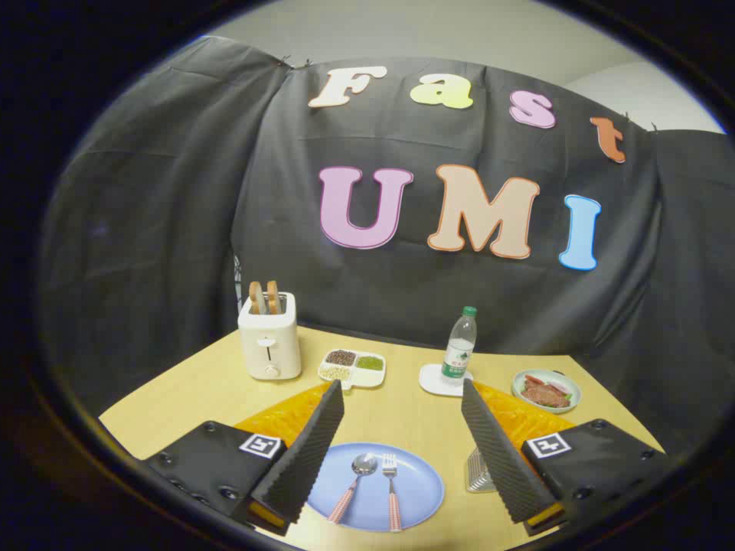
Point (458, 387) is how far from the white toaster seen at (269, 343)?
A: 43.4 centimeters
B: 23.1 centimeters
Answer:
A: 43.4 centimeters
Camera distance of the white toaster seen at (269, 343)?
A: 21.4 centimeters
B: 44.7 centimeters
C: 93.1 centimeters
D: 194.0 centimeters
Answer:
B: 44.7 centimeters
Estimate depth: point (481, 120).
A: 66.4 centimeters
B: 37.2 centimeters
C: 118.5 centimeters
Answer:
A: 66.4 centimeters
